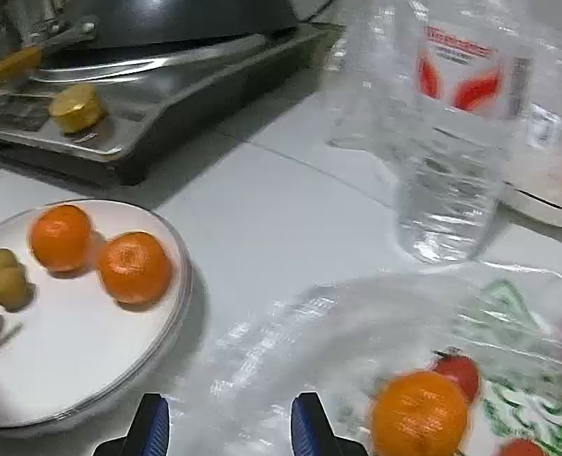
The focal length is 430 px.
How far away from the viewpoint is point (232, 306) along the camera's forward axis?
24.5 cm

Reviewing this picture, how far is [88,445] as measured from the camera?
0.17 meters

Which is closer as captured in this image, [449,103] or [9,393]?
[9,393]

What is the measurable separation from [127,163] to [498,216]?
0.31m

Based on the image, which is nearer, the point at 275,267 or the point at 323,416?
the point at 323,416

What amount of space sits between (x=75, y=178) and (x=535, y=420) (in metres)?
0.40

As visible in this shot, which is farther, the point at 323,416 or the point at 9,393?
the point at 9,393

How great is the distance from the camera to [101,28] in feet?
1.26

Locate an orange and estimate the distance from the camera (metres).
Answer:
(421, 418), 0.150 metres

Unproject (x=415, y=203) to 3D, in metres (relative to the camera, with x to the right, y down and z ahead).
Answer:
(0.087, -0.018, 0.269)

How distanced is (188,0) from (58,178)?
0.22 meters

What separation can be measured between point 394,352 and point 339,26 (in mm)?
516

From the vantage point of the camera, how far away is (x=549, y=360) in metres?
0.18

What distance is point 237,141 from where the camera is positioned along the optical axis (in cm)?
41.6

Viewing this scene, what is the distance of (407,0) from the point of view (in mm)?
275

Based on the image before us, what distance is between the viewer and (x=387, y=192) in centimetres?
35.1

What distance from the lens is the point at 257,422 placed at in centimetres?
16.8

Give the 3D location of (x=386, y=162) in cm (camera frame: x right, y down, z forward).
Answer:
(9.9, -6.3, 39.1)
